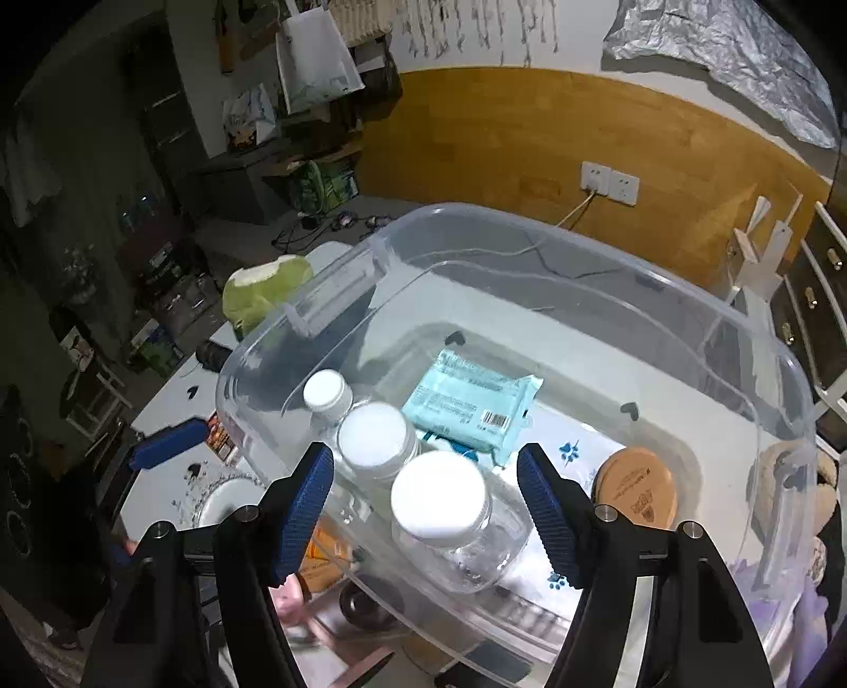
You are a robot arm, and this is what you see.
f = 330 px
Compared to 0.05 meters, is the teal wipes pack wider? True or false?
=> true
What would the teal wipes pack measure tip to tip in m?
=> 0.124 meters
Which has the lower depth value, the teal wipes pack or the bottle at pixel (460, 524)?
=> the bottle
